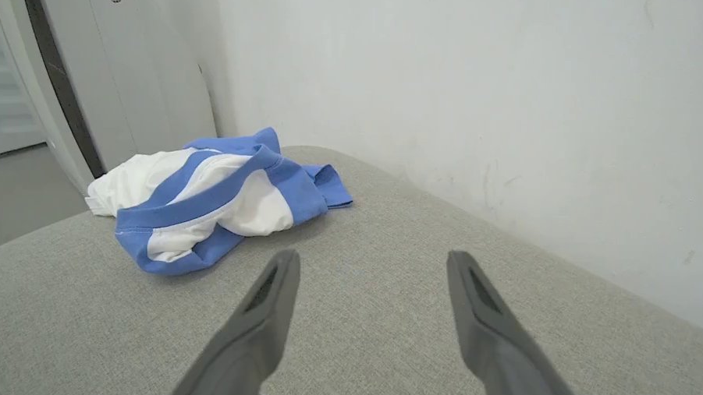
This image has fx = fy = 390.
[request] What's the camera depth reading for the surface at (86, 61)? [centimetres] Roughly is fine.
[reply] About 77 centimeters
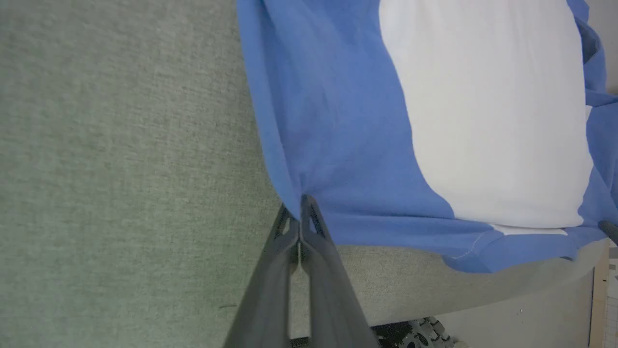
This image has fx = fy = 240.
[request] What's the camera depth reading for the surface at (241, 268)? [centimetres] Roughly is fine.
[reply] About 12 centimeters
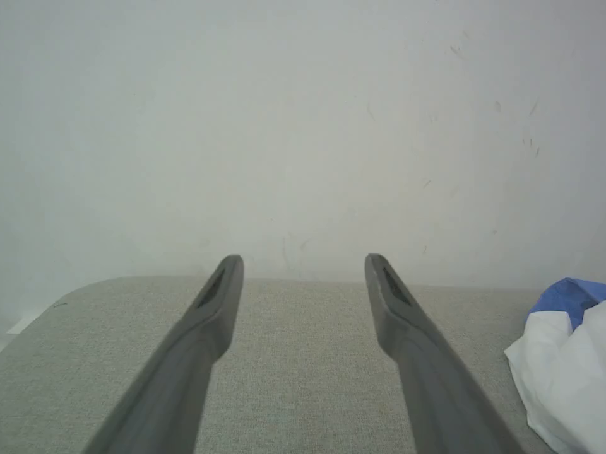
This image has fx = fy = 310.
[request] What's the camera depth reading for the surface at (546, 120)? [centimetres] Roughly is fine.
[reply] About 47 centimeters
